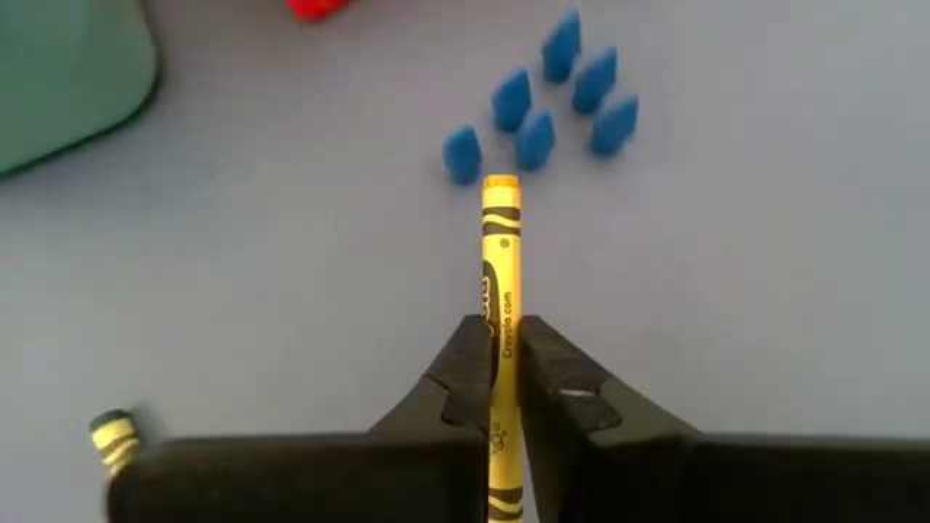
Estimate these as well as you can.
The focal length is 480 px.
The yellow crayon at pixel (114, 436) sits 11 cm from the gripper's fingertips.
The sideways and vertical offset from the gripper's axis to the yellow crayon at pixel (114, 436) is 11 cm left and 4 cm down.
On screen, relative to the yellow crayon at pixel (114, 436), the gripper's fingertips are higher.
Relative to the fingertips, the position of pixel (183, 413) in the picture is lower.
